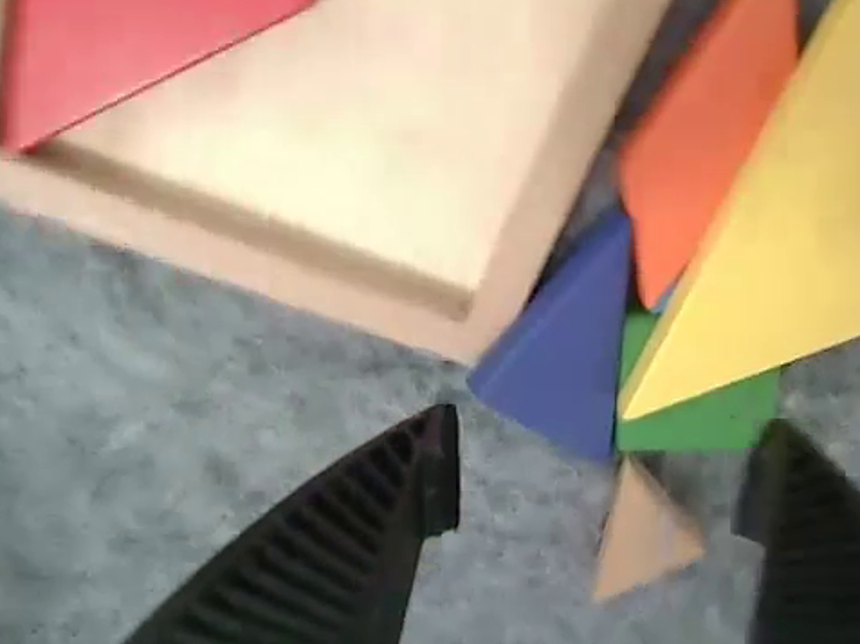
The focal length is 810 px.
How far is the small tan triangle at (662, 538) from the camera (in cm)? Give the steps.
Real size ≈ 2.5 cm
Edges: (605, 527), (704, 547)
Size in pixels = √((704 - 605)² + (547 - 527)²) = 101 px
Depth = focal length × real size / size in pixels = 810 × 2.5 / 101 = 20.0 cm
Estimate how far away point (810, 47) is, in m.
0.147
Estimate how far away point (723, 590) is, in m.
0.218
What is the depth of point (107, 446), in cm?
20.1
